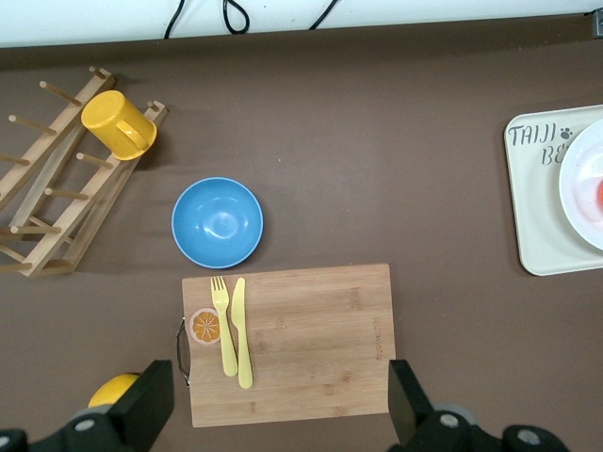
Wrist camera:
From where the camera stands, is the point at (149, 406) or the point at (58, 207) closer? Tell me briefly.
The point at (149, 406) sits closer.
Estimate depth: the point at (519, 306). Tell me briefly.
0.60 m.
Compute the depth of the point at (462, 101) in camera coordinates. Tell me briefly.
The camera is 0.60 m from the point at (462, 101).
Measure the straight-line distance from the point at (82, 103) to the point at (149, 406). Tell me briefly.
Approximately 0.58 m.
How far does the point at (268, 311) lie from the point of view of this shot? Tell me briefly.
About 0.58 m from the camera.
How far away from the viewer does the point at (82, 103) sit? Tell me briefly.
0.56 m, roughly.
